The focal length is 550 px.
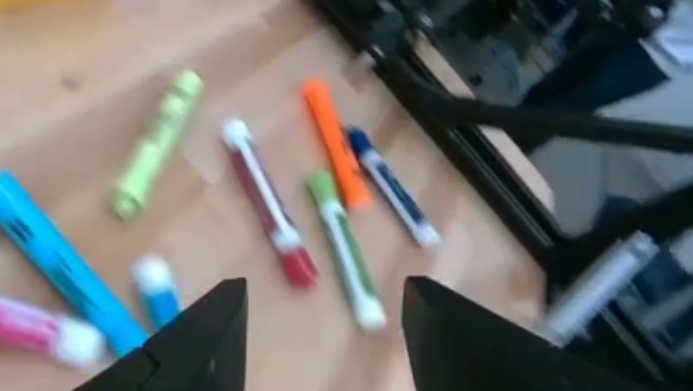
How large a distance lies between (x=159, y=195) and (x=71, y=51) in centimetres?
10.5

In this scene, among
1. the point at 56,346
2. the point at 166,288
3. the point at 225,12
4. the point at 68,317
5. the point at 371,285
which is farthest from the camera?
the point at 225,12

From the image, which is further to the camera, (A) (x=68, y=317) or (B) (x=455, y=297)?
(A) (x=68, y=317)

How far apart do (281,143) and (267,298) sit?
0.13 metres

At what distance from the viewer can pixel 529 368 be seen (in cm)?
7.1

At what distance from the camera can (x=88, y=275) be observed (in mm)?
241

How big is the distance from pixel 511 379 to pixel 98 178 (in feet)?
0.89

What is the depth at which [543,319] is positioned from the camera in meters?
0.57

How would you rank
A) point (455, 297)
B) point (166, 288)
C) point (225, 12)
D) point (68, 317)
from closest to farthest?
1. point (455, 297)
2. point (68, 317)
3. point (166, 288)
4. point (225, 12)

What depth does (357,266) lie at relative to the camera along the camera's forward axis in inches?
15.12

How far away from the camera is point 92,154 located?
0.961 feet

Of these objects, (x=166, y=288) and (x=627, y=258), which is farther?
(x=627, y=258)

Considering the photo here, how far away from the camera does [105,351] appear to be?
0.24 m

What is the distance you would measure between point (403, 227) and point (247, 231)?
6.76 inches

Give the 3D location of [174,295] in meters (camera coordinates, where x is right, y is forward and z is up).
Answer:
(-0.088, 0.270, -0.051)

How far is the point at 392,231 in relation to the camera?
0.47 metres

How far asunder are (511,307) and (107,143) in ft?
1.33

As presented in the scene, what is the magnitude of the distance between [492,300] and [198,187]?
313mm

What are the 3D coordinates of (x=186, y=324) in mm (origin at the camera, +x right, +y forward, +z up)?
(-24, 80, -19)

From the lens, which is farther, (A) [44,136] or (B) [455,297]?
(A) [44,136]

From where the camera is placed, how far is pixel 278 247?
35.3 centimetres

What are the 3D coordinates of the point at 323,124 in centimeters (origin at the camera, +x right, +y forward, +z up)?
(-2.0, 45.5, 5.8)

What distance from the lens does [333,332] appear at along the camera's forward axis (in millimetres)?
358
